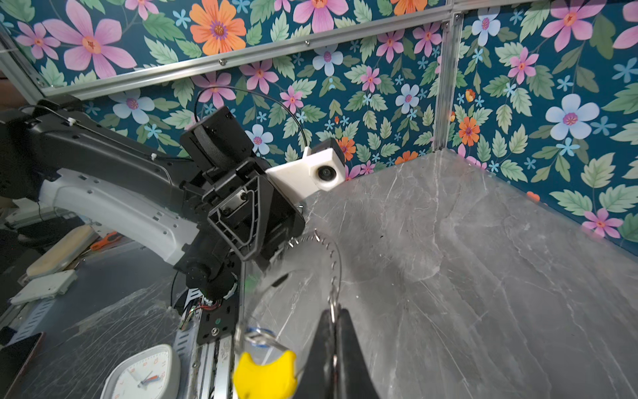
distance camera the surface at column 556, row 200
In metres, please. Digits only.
0.53
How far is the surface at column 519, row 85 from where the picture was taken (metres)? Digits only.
0.54
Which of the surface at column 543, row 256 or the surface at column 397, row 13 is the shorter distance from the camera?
surface at column 543, row 256
